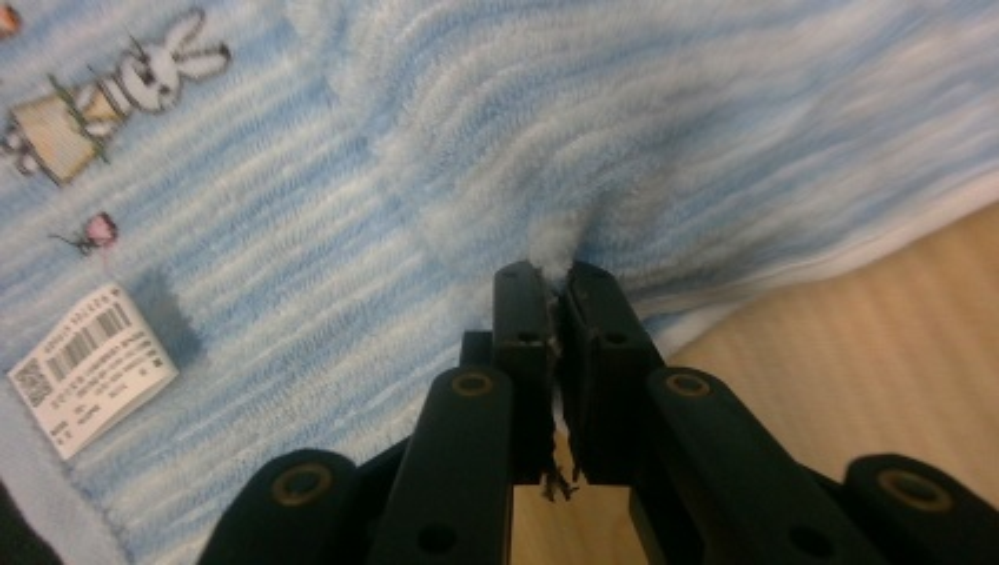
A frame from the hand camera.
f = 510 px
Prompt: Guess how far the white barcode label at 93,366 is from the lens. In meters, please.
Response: 0.144 m

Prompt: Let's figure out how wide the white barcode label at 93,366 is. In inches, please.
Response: 1.6 in

